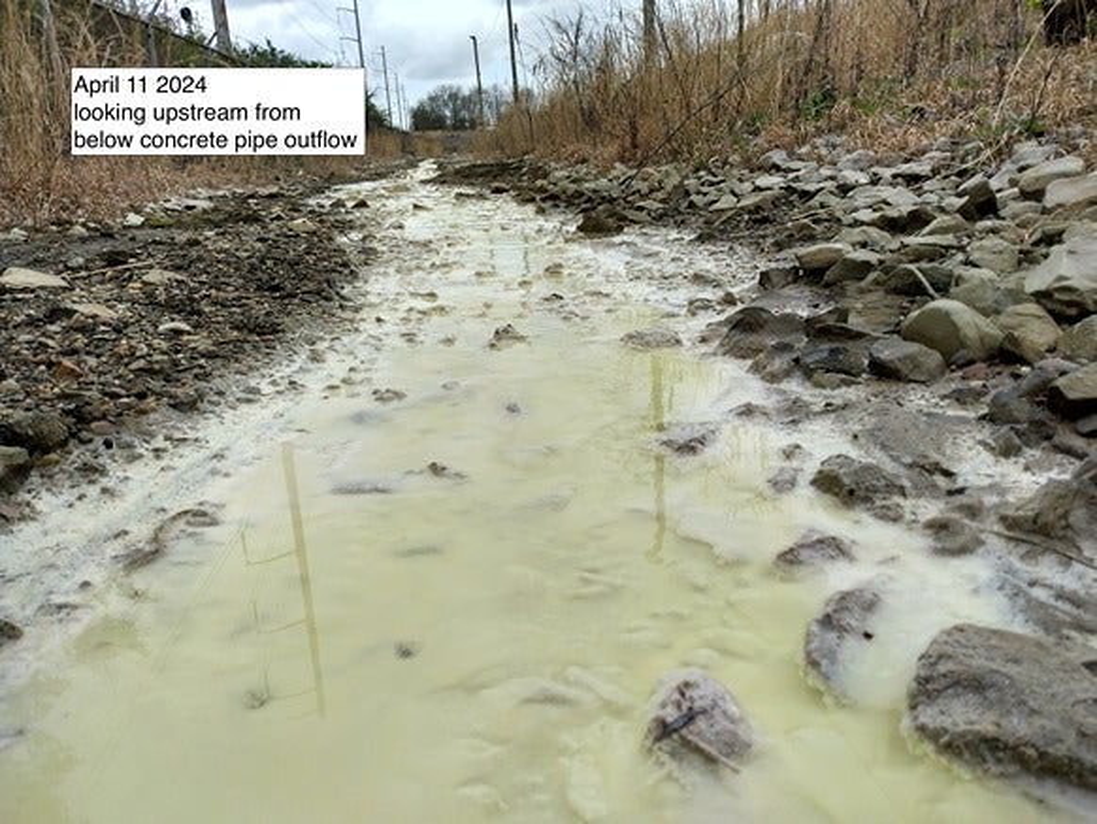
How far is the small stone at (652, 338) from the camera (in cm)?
267.8
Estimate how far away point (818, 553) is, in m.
1.337
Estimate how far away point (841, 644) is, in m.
1.123
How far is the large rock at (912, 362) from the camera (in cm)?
202.9
